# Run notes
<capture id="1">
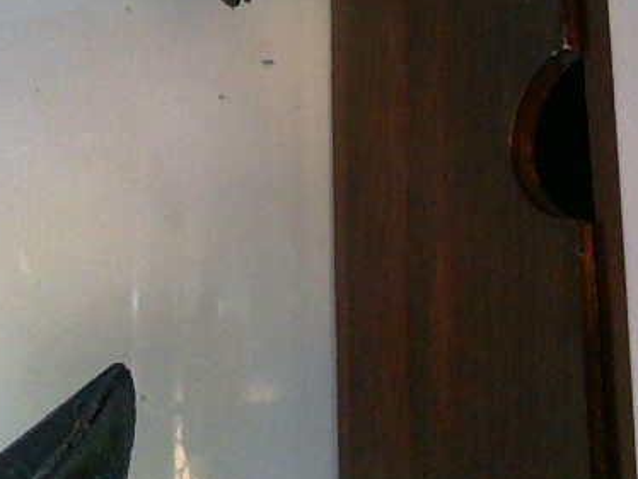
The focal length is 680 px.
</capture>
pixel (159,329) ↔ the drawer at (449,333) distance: 9.4 centimeters
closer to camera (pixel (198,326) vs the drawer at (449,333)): the drawer at (449,333)
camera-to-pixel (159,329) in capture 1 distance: 21.9 centimeters
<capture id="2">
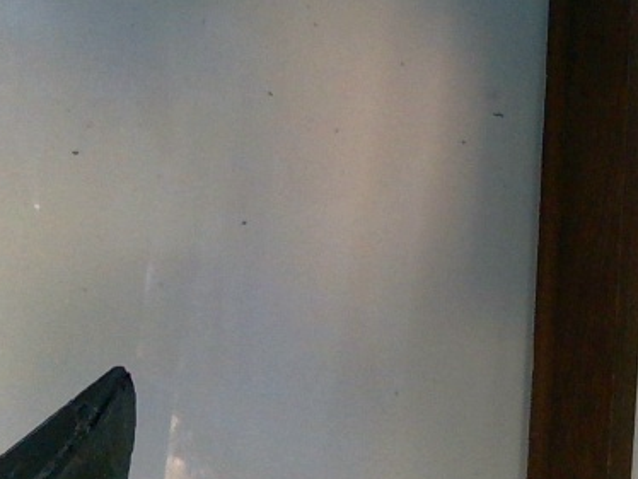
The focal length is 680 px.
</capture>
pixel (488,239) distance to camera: 27.2 centimeters
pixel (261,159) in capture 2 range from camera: 23.4 centimeters
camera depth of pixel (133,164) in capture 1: 22.1 centimeters
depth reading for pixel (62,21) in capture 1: 21.7 centimeters
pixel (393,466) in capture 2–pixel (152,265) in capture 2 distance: 11.3 centimeters
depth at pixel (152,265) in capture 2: 21.6 centimeters
